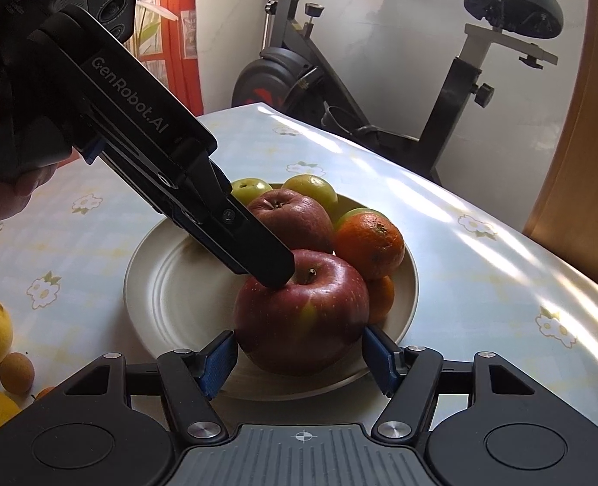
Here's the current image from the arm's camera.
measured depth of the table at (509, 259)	26.2 cm
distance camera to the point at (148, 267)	21.9 cm
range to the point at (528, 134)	72.2 cm
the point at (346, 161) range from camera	40.0 cm
